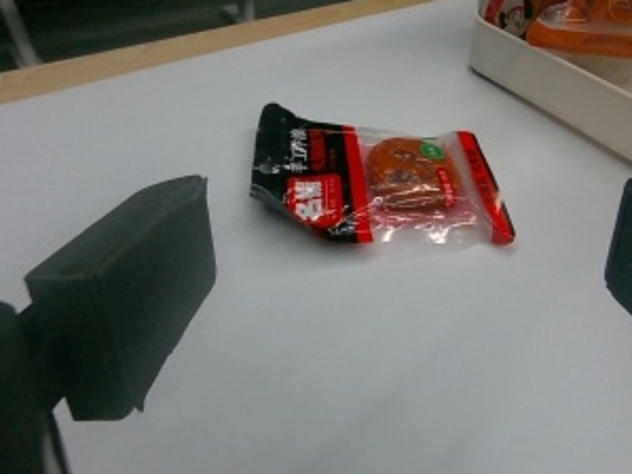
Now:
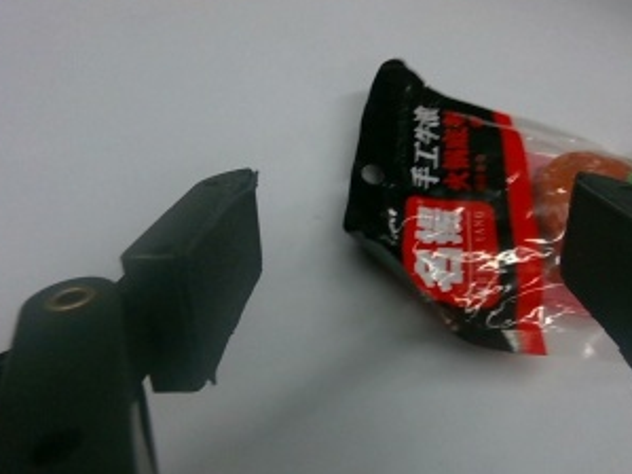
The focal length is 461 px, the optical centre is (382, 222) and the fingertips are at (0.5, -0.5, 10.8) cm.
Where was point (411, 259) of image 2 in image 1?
[292, 208]
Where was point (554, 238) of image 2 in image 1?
[377, 187]
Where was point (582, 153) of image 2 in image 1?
[391, 139]
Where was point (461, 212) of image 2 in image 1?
[321, 181]
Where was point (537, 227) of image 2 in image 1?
[367, 183]
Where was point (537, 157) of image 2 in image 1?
[367, 147]
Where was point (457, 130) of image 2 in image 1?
[317, 138]
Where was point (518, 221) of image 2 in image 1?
[355, 181]
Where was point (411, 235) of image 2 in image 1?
[292, 197]
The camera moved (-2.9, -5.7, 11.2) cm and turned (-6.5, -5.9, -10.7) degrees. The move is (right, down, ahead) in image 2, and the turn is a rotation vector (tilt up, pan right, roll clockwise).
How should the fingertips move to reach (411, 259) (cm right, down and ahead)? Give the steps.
Same point in image 1: (292, 208)
Lens distortion: small
Without the rotation = (292, 208) rotated by (6.5, 5.9, 10.7) degrees = (348, 144)
Shift in y = 144 − 259 = -115 px
Pixels from centre = 144 − 222 = -78 px
Depth = (focal length × move down − pixels from centre × move ahead) ÷ shift = (461 × (-5.7) − (-78) × 11.2) ÷ (-115) = (-2627.7 − (-873.6)) ÷ (-115) = -1754.1 ÷ (-115) = 15.3 cm
Right of the camera = (x − centre x) × depth ÷ focal length = (411 − 382) × 15.3 ÷ 461 = 1.0 cm
Down from the camera = (y − centre y) × depth ÷ focal length = (259 − 222) × 15.3 ÷ 461 = 1.2 cm
Offset = (right, down, depth) − fingertips = (1.0, 1.2, 15.3) − (0.5, -0.5, 10.8) = (0.5, 1.7, 4.5) cm
Between the fingers? no
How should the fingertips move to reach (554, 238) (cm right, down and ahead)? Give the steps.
Same point in image 1: (377, 187)
Lens distortion: small
Without the rotation = (377, 187) rotated by (6.5, 5.9, 10.7) degrees = (436, 138)
Shift in x = 436 − 554 = -118 px
Pixels from centre = 436 − 382 = 54 px
Depth = (focal length × move right − pixels from centre × move ahead) ÷ shift = (461 × (-2.9) − 54 × 11.2) ÷ (-118) = (-1336.9 − 604.8) ÷ (-118) = -1941.7 ÷ (-118) = 16.5 cm
Right of the camera = (x − centre x) × depth ÷ focal length = (554 − 382) × 16.5 ÷ 461 = 6.2 cm
Down from the camera = (y − centre y) × depth ÷ focal length = (238 − 222) × 16.5 ÷ 461 = 0.6 cm
Offset = (right, down, depth) − fingertips = (6.2, 0.6, 16.5) − (0.5, -0.5, 10.8) = (5.7, 1.1, 5.7) cm
Between the fingers? no
